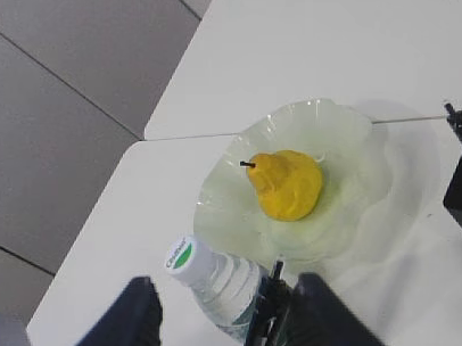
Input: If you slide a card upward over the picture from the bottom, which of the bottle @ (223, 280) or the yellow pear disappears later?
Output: the yellow pear
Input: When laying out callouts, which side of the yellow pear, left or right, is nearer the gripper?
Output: left
